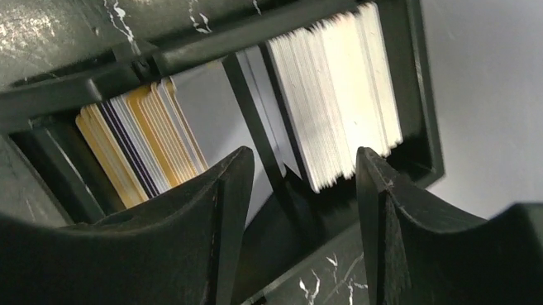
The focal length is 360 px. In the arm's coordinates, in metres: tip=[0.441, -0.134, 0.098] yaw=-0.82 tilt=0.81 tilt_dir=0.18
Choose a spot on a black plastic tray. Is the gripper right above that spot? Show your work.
Black plastic tray: pixel (421, 75)
Where the gripper would land: (252, 123)
Error right in the image ≈ 0.071 m
Error up in the image ≈ 0.028 m
Image right, in the arm's axes = (cos(yaw), sin(yaw)) = (cos(-0.82), sin(-0.82)) = (0.682, -0.731)
Image up, in the arm's axes = (-sin(yaw), cos(yaw)) = (0.731, 0.682)
Move = error right * image right + error up * image up = 0.071 * (0.682, -0.731) + 0.028 * (0.731, 0.682) = (0.069, -0.033) m
Goal = tip + move = (0.441, -0.134) + (0.069, -0.033) = (0.510, -0.167) m
Length of the move = sqrt(0.069^2 + (-0.033)^2) = 0.076 m
Lined up (within 0.02 m)? 0.076 >= 0.02, so no
